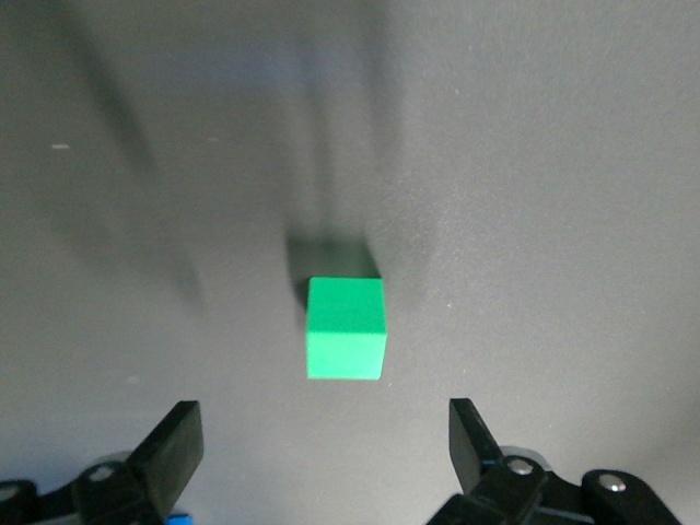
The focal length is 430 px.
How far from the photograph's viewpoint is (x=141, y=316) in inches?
8.77

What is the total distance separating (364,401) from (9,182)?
0.735ft

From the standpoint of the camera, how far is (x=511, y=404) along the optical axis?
289 millimetres

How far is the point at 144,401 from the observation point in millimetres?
280

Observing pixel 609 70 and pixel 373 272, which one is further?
pixel 373 272

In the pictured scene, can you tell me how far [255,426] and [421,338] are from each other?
0.484 ft

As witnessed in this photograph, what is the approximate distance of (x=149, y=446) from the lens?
0.119 metres

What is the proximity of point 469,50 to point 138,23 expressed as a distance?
10.4cm

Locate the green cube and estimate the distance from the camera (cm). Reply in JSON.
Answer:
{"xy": [347, 327], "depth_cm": 18.4}

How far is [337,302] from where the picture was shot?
19.3 cm

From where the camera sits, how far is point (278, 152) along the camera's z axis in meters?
0.160

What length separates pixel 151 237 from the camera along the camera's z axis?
0.613 ft

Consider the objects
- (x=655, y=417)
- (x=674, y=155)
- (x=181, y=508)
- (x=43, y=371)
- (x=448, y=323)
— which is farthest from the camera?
(x=181, y=508)

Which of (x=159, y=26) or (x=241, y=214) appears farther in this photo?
(x=241, y=214)

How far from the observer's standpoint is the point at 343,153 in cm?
16.1

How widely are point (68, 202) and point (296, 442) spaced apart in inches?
9.14

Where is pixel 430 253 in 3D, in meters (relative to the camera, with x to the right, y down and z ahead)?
(0.035, -0.006, 0.196)

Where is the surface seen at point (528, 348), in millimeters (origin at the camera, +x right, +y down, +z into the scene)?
(102, 47, 247)
